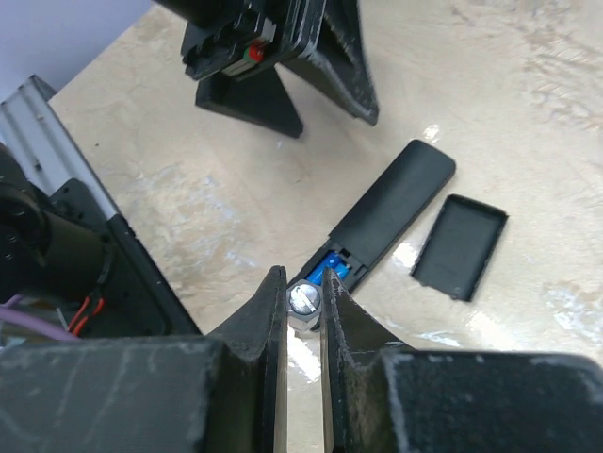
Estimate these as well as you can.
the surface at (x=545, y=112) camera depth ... 10.0 in
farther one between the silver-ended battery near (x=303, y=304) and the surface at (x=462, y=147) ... the surface at (x=462, y=147)
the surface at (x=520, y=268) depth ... 8.9 in
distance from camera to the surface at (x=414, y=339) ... 9.0 in
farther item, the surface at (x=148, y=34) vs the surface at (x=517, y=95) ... the surface at (x=148, y=34)
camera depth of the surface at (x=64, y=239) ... 10.3 in
